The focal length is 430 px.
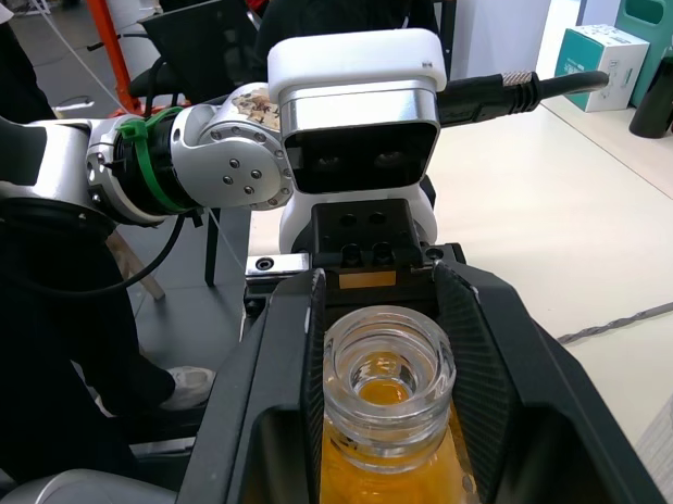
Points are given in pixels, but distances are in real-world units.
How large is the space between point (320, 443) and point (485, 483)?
0.027 metres

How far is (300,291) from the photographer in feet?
0.257

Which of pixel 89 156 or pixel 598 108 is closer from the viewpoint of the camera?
pixel 89 156

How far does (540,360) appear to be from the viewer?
0.062m

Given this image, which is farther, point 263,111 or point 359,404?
point 263,111

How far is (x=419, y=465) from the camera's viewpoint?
97 millimetres

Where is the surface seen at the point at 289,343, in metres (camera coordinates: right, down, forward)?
(-0.007, 0.014, 0.066)

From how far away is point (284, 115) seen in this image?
0.106 m

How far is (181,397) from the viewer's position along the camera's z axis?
1.029 m

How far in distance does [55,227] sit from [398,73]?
0.726ft

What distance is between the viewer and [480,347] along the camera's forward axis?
0.069 m

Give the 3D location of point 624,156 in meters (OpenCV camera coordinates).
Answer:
(0.314, -0.104, 0.454)

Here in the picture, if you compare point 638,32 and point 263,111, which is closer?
point 263,111

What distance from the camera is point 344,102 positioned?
0.103 meters

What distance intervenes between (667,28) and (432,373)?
1.979ft

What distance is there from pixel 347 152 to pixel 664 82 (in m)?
0.516

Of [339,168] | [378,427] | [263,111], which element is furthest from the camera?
[263,111]

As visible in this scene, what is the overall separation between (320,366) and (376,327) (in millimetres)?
27

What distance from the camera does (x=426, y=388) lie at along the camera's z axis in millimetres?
86

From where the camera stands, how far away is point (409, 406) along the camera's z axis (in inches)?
3.22

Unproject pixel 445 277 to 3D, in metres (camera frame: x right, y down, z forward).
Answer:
(0.023, 0.005, 0.090)

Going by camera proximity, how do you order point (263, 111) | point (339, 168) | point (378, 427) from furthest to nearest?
point (263, 111), point (339, 168), point (378, 427)

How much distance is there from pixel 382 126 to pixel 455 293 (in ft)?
0.149
